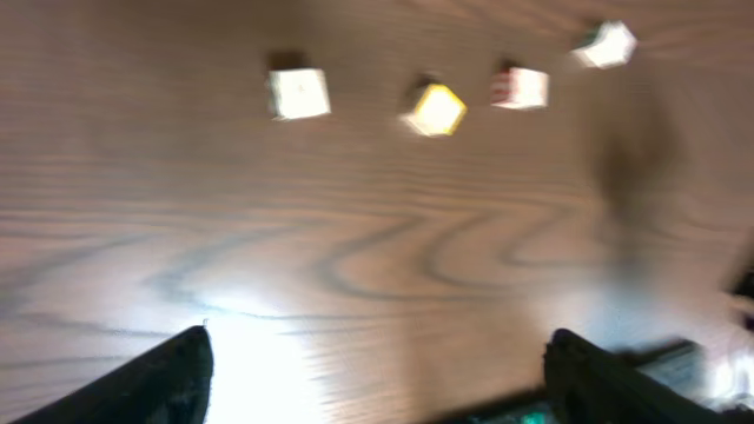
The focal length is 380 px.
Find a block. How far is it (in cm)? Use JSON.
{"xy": [297, 84], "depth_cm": 25.8}
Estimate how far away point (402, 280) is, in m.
0.342
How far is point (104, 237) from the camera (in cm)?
24.5
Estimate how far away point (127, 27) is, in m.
0.239
